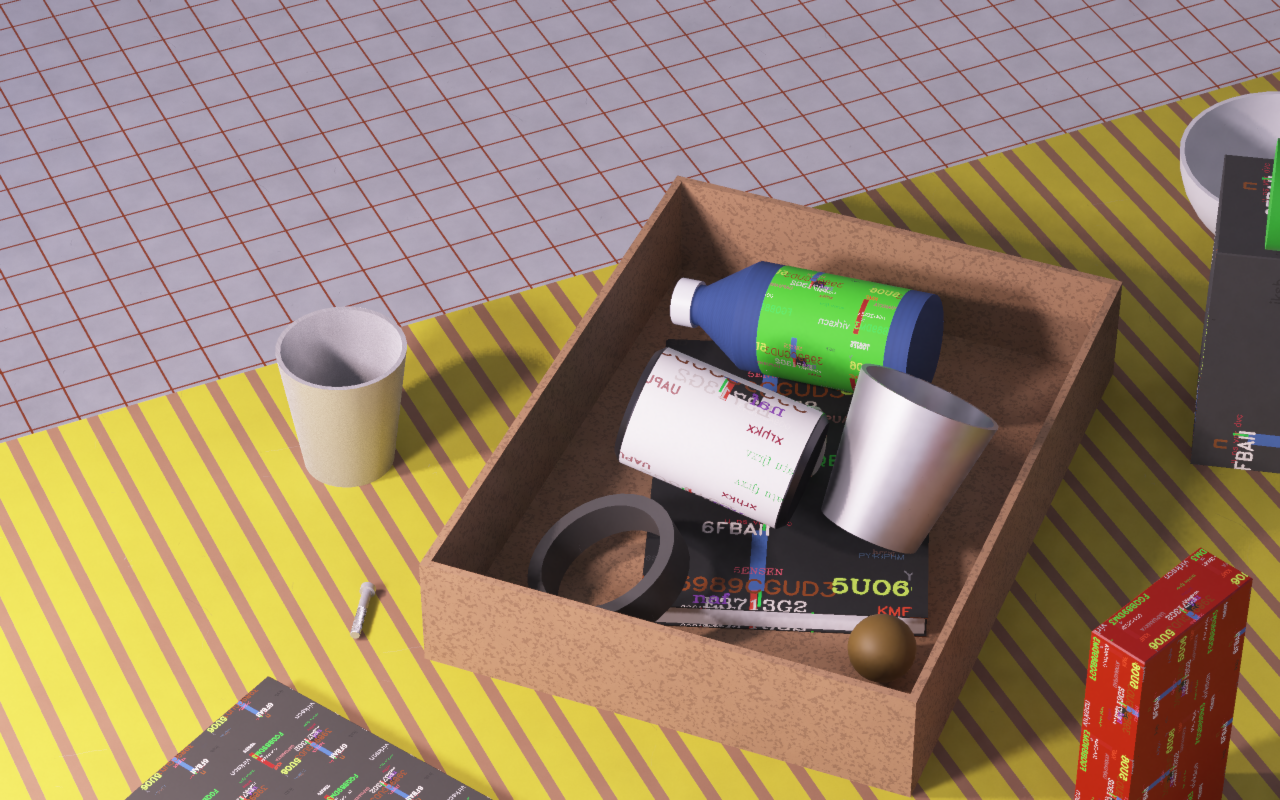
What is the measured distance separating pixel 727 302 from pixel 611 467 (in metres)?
0.126

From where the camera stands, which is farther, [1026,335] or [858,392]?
[1026,335]

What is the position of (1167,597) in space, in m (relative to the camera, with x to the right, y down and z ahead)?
(0.277, 0.104, 1.907)

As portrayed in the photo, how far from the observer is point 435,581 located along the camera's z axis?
207.9 cm

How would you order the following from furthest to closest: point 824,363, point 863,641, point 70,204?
1. point 70,204
2. point 824,363
3. point 863,641

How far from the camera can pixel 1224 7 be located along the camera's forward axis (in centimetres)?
397.7

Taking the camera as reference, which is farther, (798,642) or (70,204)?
(70,204)

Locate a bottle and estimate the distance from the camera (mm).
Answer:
(813, 324), 2229 mm

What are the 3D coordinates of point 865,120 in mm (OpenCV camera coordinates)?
(237, -294, 3819)

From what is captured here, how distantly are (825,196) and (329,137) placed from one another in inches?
20.72

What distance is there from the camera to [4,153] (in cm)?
378.2

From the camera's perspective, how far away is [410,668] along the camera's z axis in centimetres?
211.7

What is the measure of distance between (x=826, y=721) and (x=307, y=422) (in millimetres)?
392

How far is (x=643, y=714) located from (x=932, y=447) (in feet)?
0.746

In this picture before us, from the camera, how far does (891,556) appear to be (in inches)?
85.07

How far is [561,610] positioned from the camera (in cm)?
205.3

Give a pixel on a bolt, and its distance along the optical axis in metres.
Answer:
(362, 608), 2.146 metres

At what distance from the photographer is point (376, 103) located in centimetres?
384.7

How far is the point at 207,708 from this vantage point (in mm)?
2093
